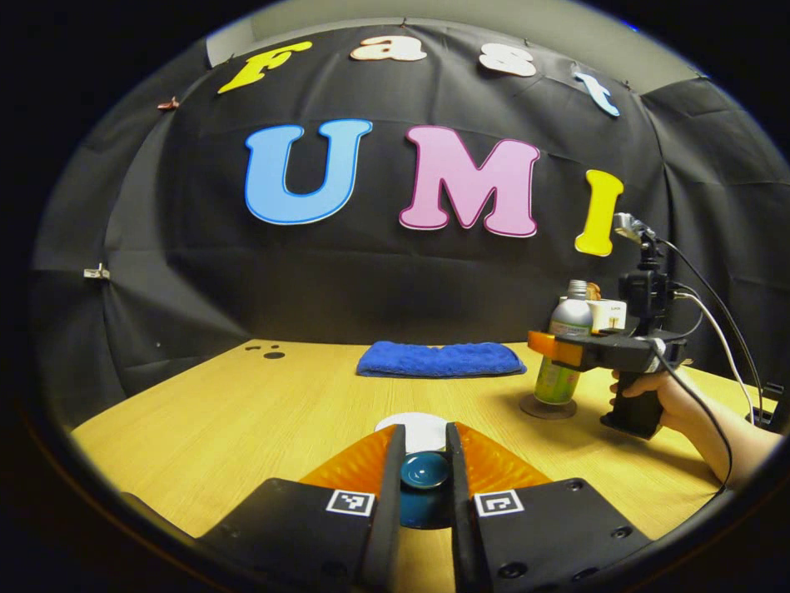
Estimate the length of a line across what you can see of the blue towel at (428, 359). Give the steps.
True size ≈ 34.1 cm
Edges: (360, 359), (520, 360)
Size in pixels = √((520 - 360)² + (360 - 359)²) = 160 px
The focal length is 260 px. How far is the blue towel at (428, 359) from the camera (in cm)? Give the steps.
Depth = focal length × true size / size in pixels = 260 × 34.1 / 160 = 55.4 cm
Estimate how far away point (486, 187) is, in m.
0.604
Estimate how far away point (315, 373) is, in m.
0.487
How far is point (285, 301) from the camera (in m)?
0.613
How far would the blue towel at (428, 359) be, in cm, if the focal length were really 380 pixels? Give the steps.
Depth = focal length × true size / size in pixels = 380 × 34.1 / 160 = 81.0 cm
